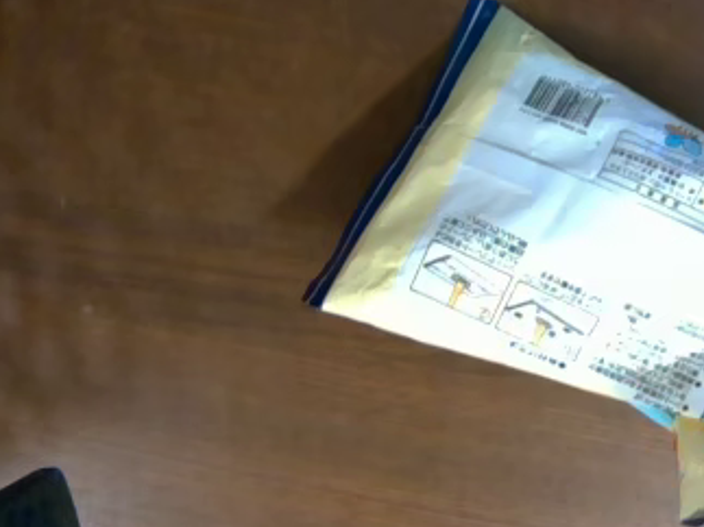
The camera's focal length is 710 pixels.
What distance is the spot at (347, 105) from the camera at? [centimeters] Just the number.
28.8

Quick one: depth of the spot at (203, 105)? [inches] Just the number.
11.7

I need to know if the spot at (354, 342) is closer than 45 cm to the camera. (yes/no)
yes

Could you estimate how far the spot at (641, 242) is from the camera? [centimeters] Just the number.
22.6

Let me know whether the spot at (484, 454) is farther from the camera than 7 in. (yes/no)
yes

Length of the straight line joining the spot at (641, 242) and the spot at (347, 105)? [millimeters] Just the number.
129

